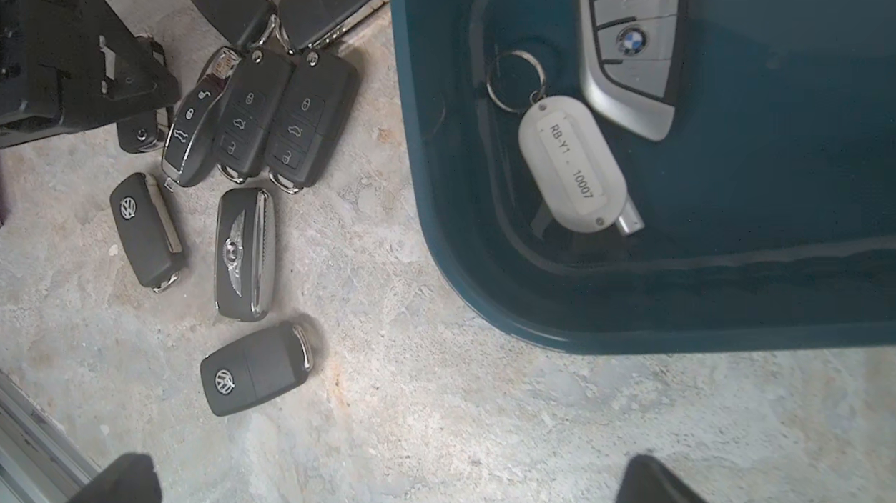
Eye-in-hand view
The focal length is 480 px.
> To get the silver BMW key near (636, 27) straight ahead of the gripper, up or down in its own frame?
Up
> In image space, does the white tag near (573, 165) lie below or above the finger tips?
Above
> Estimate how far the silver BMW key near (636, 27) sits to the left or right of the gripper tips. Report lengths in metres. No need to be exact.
Right by 0.10 metres
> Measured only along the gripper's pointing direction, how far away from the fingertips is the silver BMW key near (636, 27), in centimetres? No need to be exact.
Roughly 13 centimetres
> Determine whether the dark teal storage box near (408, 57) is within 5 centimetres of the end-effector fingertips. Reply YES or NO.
NO
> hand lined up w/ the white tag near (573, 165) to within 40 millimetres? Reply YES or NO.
NO
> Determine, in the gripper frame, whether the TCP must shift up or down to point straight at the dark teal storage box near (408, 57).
Up
